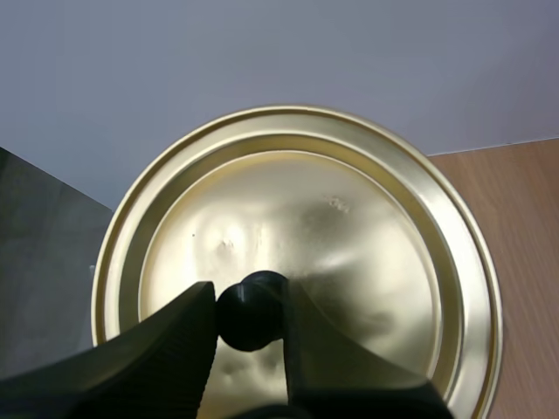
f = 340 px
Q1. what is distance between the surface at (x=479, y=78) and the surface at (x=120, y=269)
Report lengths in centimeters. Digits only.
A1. 34.5

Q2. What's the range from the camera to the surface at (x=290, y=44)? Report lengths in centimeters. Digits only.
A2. 27.9

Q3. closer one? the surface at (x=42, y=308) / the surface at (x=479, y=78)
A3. surface at (x=479, y=78)

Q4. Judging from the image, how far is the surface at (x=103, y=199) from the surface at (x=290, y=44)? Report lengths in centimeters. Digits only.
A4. 39.5

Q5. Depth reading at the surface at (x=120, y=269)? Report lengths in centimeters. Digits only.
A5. 16.2

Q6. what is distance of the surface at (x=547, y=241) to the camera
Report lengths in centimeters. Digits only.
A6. 36.2

